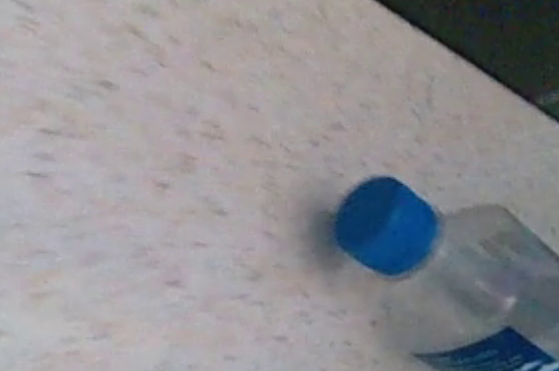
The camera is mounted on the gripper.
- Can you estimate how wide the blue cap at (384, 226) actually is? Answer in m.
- 0.033 m.
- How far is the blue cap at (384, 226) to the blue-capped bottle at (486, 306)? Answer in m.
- 0.047 m.
